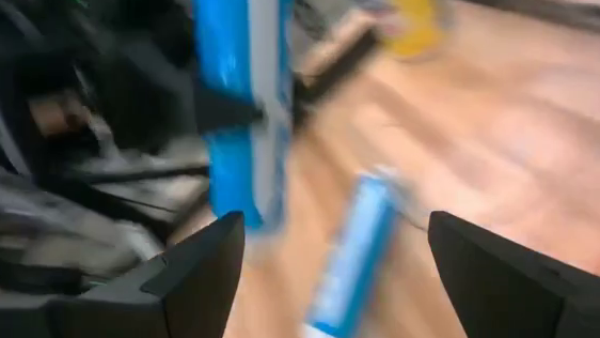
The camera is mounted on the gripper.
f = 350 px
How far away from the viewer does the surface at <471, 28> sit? The distance between the lens and the surface at <471, 28> is 52.6 cm.
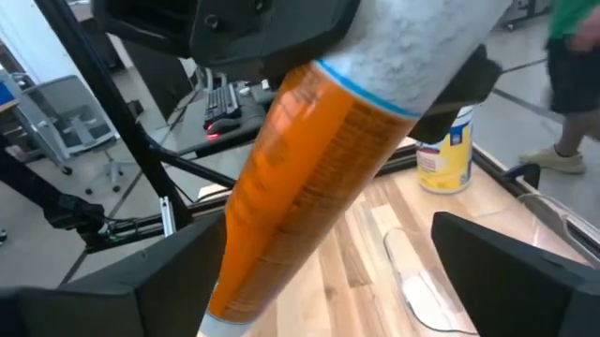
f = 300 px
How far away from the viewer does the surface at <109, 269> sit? The distance between the lens and the surface at <109, 269> is 6.5 cm.
